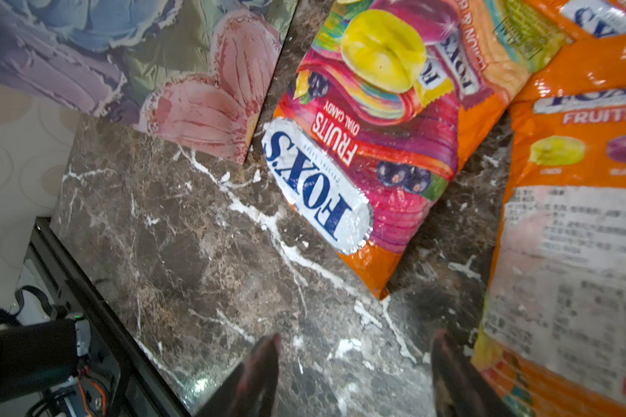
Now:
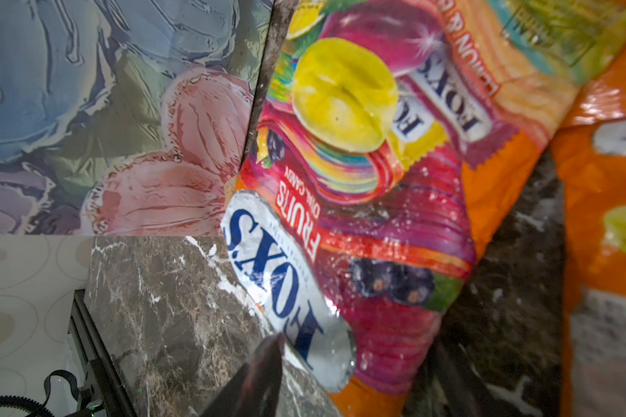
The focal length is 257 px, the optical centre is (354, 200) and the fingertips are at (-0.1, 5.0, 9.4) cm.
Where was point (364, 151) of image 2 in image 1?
[397, 91]
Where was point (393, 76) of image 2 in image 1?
[424, 44]
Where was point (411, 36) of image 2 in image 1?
[439, 21]
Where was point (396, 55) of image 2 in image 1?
[428, 31]
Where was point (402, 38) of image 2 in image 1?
[432, 21]
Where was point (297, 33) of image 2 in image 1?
[349, 0]
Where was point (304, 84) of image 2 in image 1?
[354, 39]
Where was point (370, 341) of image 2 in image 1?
[384, 216]
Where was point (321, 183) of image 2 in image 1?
[363, 110]
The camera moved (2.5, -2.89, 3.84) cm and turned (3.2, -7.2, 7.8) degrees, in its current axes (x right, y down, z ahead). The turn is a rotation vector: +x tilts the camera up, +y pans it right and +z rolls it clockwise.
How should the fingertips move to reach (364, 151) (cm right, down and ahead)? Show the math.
In image 1: (397, 91)
Lens distortion: small, but non-square pixels can throw off triangulation
Estimated depth ≈ 7.8 cm
Right of the camera = (x − centre x) × depth ÷ focal length = (364 − 354) × 7.8 ÷ 257 = 0.3 cm
Down from the camera = (y − centre y) × depth ÷ focal length = (151 − 200) × 7.8 ÷ 257 = -1.5 cm
Offset = (right, down, depth) − fingertips = (0.3, -1.5, 7.8) − (-0.1, 5.0, 9.4) = (0.4, -6.5, -1.6) cm
If I closed now, would that point be between the fingertips? no
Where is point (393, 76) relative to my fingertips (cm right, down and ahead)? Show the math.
In image 1: (424, 44)
Lens distortion: small
Corrected for the turn = (424, 44) rotated by (-3.2, 7.2, -7.8) degrees = (436, 48)
Disparity in x = 436 − 393 = 43 px
Pixels from centre = 436 − 354 = 82 px
Depth = (focal length × move right − pixels from centre × move ahead) ÷ disparity = (257 × 2.5 − 82 × 3.84) ÷ 43 = (642.5 − 314.88) ÷ 43 = 327.62 ÷ 43 = 7.6 cm
Right of the camera ≈ 1.2 cm
Down from the camera ≈ -3.4 cm
Offset = (right, down, depth) − fingertips = (1.2, -3.4, 7.6) − (-0.1, 5.0, 9.4) = (1.3, -8.4, -1.8) cm
If I closed now, would that point be between the fingertips? no
